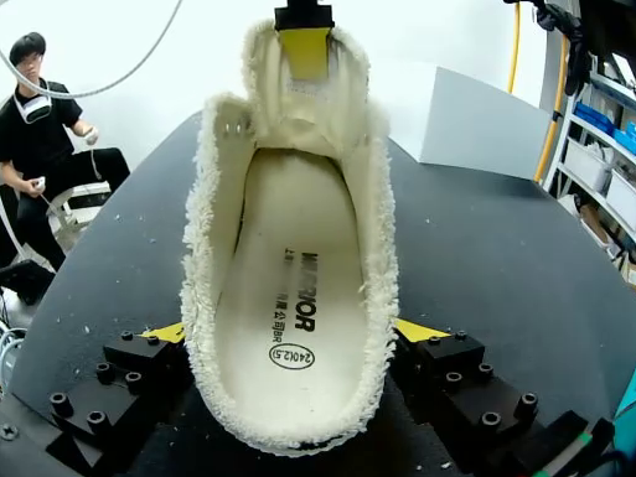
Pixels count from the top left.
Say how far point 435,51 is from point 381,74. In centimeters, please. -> 112.1 cm
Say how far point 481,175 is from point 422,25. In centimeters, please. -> 123.7 cm
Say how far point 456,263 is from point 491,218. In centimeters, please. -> 10.9 cm
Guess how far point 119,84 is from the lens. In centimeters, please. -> 93.2 cm
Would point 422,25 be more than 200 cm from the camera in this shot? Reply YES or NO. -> NO
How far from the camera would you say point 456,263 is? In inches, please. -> 7.1 in
